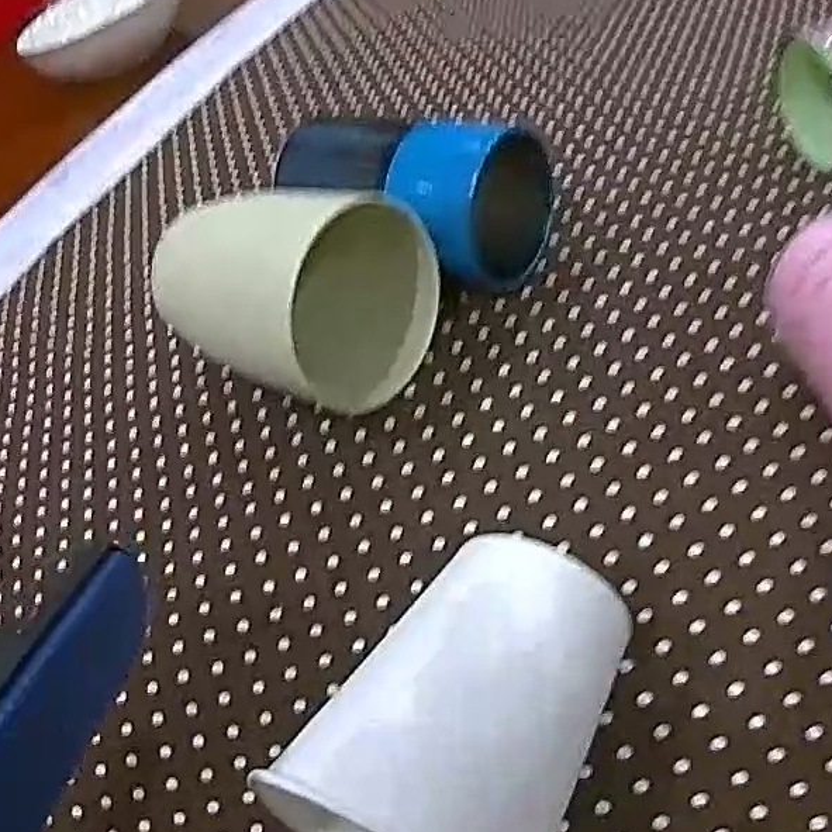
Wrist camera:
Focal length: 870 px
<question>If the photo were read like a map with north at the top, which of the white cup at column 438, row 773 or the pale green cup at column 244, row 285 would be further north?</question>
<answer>the pale green cup</answer>
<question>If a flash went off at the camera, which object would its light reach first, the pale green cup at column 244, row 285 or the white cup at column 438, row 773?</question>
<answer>the white cup</answer>
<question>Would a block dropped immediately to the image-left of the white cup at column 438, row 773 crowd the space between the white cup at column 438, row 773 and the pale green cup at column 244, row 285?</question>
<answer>yes</answer>
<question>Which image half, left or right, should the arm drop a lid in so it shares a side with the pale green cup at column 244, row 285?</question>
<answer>left</answer>
